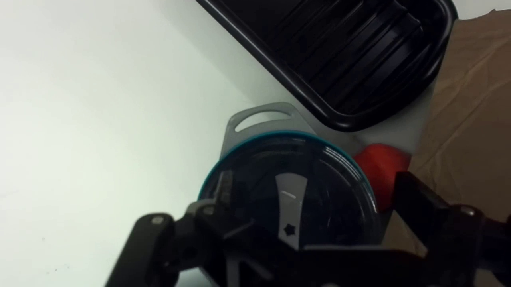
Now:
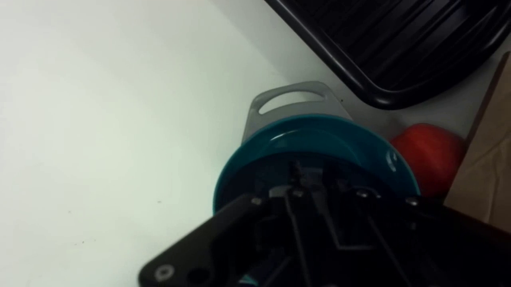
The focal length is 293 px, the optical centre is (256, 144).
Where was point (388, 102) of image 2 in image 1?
[347, 125]
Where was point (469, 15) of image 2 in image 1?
[410, 51]
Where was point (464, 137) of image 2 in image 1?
[412, 153]
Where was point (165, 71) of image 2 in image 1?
[144, 99]
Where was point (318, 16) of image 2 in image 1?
[283, 51]
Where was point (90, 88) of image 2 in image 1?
[71, 115]
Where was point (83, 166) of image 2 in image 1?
[60, 191]
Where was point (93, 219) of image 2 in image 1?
[68, 244]
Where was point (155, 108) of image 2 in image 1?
[134, 134]
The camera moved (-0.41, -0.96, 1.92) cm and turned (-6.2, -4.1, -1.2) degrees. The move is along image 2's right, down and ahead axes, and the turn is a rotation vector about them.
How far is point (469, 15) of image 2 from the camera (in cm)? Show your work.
In image 1: (410, 51)
Lens distortion: small
With the camera's turn undone = (410, 51) rotated by (6.2, 4.1, 1.2) degrees = (448, 14)
Parallax in x = 448 − 469 = -21 px
Pixels from centre = 448 − 256 = 192 px
Depth = (focal length × move right − pixels from centre × move ahead) ÷ parallax = (293 × (-0.41) − 192 × 1.92) ÷ (-21) = (-120.13 − 368.64) ÷ (-21) = -488.77 ÷ (-21) = 23.3 cm
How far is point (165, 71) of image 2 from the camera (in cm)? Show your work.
In image 1: (144, 99)
Lens distortion: small
With the camera's turn undone = (144, 99) rotated by (6.2, 4.1, 1.2) degrees = (166, 65)
Parallax in y = 65 − 71 = -6 px, too small to triangulate
Depth by eye ≈ 25.0 cm
